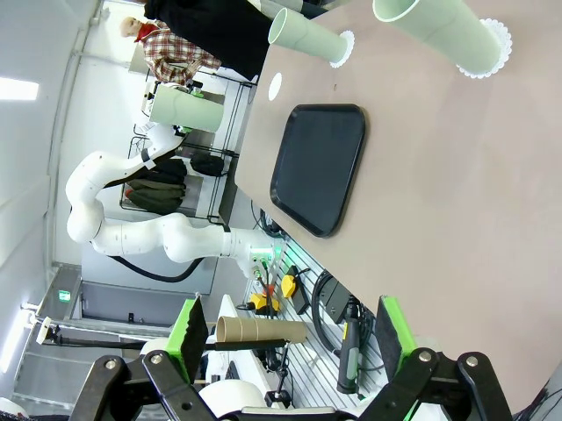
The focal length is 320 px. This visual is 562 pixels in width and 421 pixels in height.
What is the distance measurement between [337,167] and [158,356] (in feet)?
1.806

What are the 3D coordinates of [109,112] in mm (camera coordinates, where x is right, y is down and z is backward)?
(-2289, -1436, -3651)

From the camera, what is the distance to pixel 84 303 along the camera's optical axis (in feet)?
13.611

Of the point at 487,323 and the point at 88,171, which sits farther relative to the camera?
the point at 88,171

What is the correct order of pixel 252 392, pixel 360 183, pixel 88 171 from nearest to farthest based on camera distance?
1. pixel 252 392
2. pixel 360 183
3. pixel 88 171

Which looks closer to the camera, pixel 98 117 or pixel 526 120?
pixel 526 120

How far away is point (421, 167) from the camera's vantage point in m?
0.416

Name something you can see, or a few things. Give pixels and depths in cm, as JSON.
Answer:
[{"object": "tray", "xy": [318, 167], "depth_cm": 67.2}]

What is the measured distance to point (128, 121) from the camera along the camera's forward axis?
380.6 cm

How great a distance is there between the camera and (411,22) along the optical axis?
0.846 feet

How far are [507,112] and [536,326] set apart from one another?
0.789 ft

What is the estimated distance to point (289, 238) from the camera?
1055 mm

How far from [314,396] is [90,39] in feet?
14.876

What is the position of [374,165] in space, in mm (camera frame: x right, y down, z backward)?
(156, -91, -509)

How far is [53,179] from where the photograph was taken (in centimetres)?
341.3

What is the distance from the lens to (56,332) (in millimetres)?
559

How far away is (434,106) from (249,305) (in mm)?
856

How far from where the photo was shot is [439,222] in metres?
0.377
